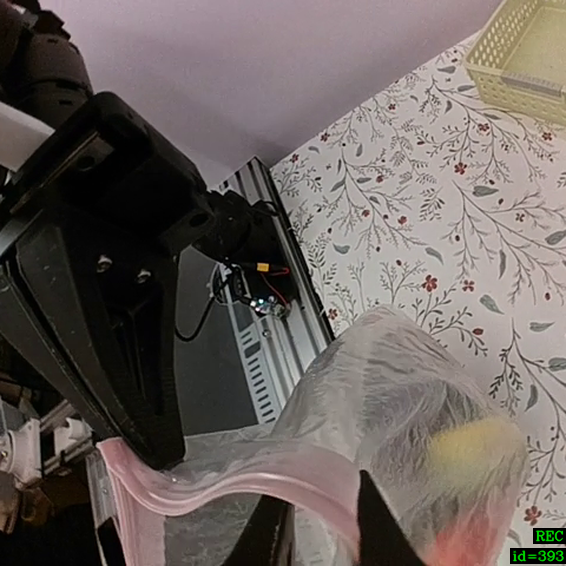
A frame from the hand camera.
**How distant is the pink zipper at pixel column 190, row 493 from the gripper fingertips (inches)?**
1.3

